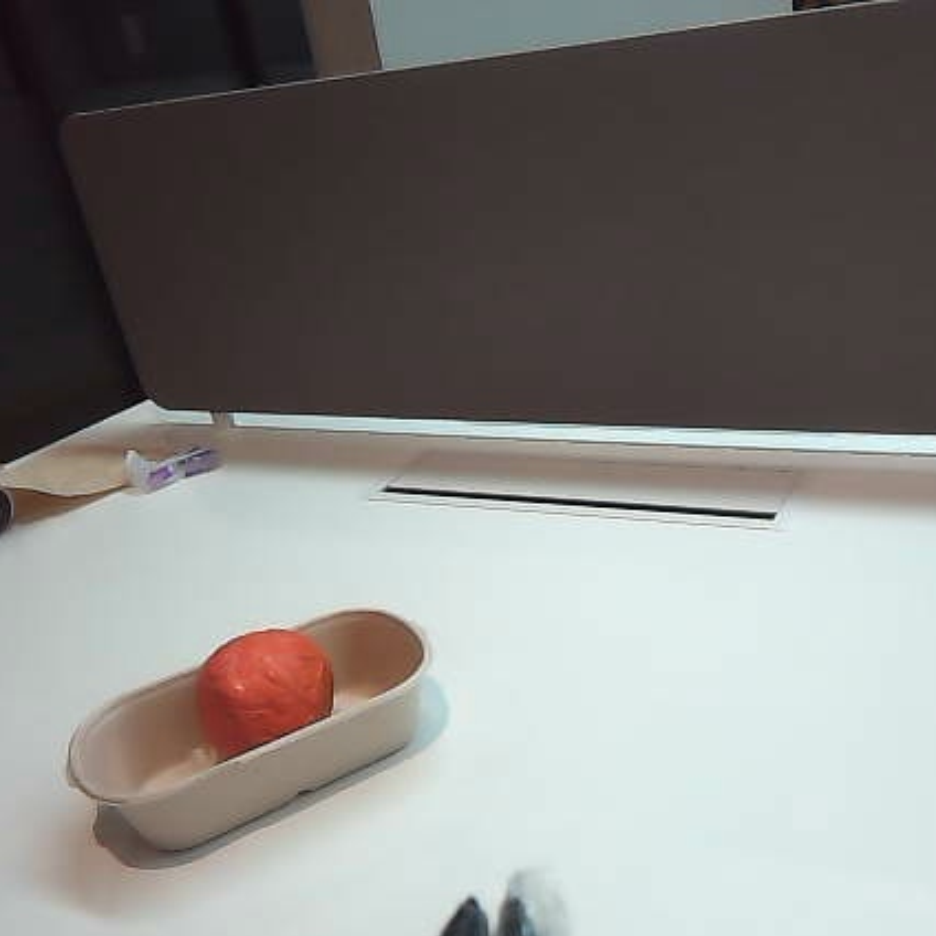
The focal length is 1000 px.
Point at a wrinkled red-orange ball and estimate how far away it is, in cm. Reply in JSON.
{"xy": [268, 683], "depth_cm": 53.8}
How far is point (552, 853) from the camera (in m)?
0.484
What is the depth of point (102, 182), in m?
1.062
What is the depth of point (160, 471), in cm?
102.7
